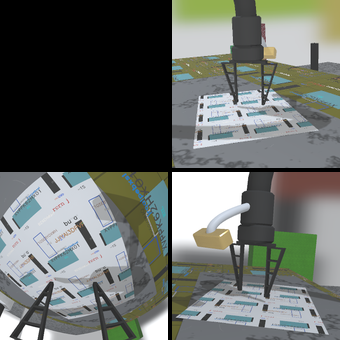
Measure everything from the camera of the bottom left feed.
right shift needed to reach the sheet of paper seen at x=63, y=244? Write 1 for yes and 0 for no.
0
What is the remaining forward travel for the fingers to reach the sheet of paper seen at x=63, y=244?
In the gripper's forward direction, the gap from the tips to the sheet of paper seen at x=63, y=244 measures 0.9 centimeters.
